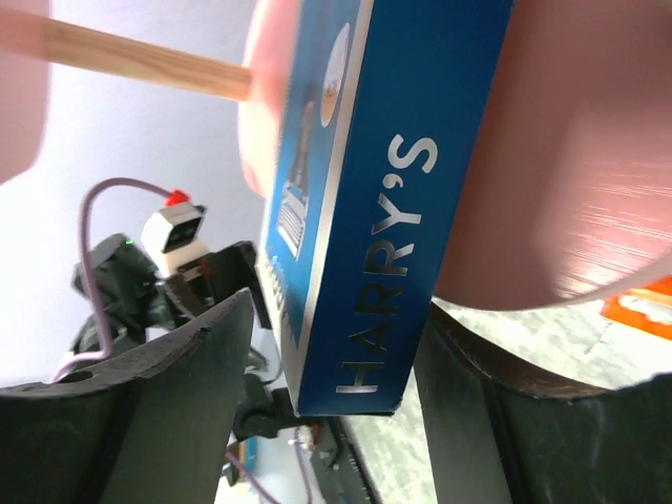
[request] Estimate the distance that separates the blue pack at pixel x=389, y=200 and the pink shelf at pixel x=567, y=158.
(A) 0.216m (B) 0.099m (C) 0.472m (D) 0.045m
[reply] D
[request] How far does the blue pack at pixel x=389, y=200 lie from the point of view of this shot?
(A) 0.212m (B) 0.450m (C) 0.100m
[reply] C
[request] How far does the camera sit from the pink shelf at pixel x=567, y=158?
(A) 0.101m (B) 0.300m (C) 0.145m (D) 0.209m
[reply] A
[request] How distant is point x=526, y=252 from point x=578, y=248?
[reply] 0.015m
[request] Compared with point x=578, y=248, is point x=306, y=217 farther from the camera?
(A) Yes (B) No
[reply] A
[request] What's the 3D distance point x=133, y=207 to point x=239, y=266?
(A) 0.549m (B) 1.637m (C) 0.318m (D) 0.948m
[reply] C
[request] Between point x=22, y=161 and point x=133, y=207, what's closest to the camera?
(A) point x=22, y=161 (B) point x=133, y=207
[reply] A
